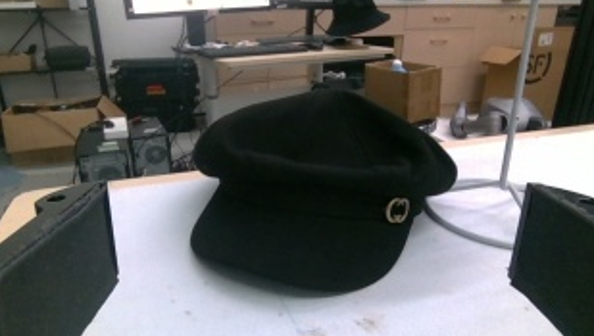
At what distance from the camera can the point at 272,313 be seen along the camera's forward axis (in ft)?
0.86

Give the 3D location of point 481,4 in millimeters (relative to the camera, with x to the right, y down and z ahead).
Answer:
(1307, -1162, 3064)

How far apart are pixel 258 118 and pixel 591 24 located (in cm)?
148.2

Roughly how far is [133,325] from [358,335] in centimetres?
13.8

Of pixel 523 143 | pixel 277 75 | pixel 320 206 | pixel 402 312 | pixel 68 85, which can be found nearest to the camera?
pixel 402 312

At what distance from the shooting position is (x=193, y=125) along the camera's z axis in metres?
2.85

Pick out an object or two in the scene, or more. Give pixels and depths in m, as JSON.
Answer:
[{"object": "cap", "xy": [321, 185], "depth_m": 0.300}, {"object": "rack pole", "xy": [519, 81], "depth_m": 0.357}]

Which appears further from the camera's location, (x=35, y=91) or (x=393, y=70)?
(x=35, y=91)

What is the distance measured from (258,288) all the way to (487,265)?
171 mm

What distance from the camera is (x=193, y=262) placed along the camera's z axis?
0.32m

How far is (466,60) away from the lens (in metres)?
3.17

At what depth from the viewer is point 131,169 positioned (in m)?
1.54

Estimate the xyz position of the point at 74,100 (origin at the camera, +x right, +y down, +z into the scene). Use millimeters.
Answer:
(-1401, -423, 2538)

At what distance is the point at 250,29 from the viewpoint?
2597 mm

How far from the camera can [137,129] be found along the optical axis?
1742 millimetres

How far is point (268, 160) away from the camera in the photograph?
1.006 ft

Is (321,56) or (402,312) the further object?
(321,56)

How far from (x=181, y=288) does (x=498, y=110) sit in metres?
2.62
